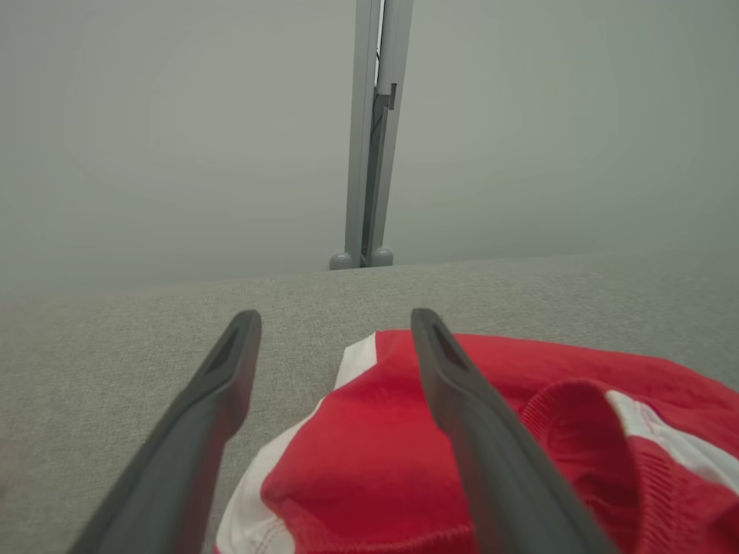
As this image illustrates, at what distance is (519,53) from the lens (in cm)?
56.9

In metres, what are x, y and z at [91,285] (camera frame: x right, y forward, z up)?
(-0.453, 0.580, -0.012)

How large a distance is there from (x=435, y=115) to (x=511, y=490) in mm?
607

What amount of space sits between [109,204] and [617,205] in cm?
88.1

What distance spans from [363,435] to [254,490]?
0.156 feet

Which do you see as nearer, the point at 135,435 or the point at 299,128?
the point at 135,435

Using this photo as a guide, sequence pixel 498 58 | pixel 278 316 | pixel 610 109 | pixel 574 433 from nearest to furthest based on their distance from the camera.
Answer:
pixel 574 433, pixel 278 316, pixel 498 58, pixel 610 109

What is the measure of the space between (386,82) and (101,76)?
37.4 cm

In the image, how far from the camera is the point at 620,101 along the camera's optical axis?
2.095ft

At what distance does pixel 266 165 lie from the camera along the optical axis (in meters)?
0.558

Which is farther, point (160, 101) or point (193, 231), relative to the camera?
point (193, 231)

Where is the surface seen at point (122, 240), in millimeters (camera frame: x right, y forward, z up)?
(-383, 560, 58)

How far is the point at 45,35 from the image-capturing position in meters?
0.414

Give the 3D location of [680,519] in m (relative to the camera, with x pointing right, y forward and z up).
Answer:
(0.102, 0.121, -0.079)

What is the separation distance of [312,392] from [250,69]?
0.454 metres

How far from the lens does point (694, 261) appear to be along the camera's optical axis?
44.9 centimetres

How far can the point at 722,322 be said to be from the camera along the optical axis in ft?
1.047

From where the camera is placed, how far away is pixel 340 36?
1.639 ft

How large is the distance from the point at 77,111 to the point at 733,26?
0.982 meters

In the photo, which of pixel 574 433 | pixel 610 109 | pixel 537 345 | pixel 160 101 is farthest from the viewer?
pixel 610 109

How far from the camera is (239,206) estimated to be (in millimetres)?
580

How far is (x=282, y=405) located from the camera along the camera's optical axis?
0.682ft
